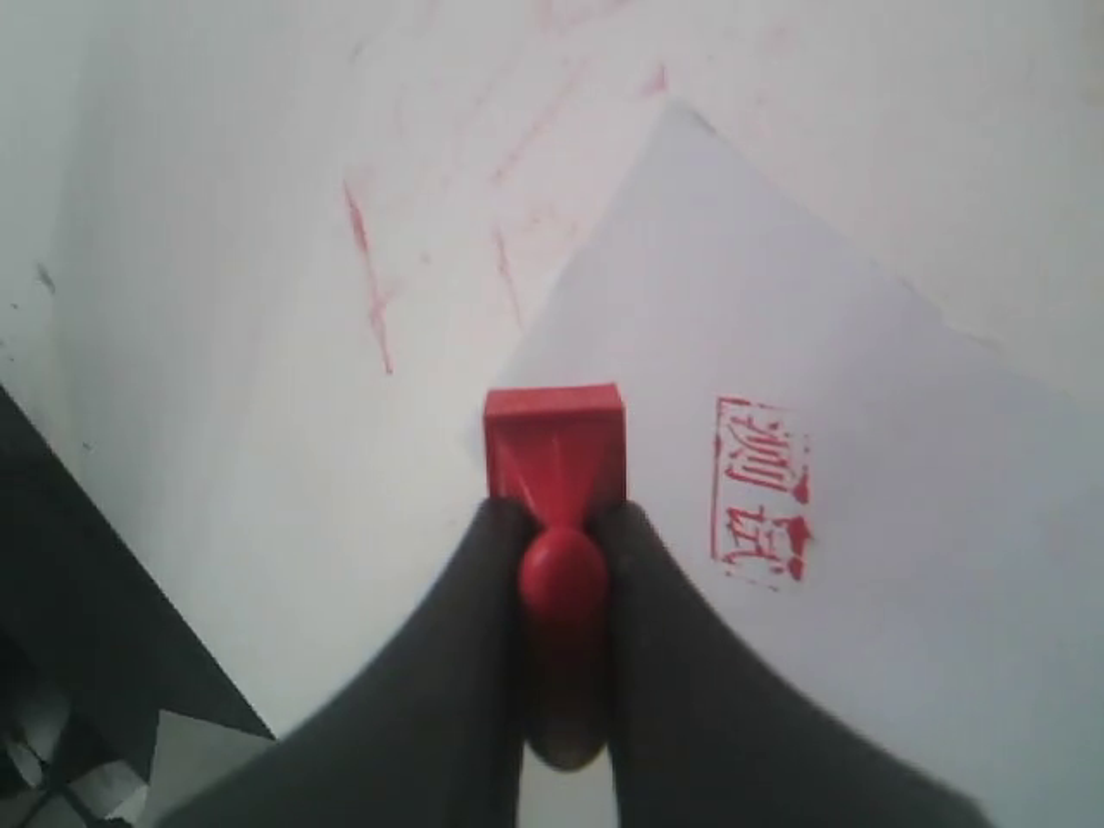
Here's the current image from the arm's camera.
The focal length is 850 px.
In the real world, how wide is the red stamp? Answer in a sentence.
Edge to edge, the red stamp spans 0.8 inches.
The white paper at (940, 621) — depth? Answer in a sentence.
From the lens, the white paper at (940, 621) is about 6.3 inches away.
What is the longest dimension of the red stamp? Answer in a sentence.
Lengthwise, the red stamp comes in at around 1.5 inches.
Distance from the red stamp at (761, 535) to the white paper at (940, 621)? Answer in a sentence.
The real-world distance between the white paper at (940, 621) and the red stamp at (761, 535) is approximately 1.4 inches.
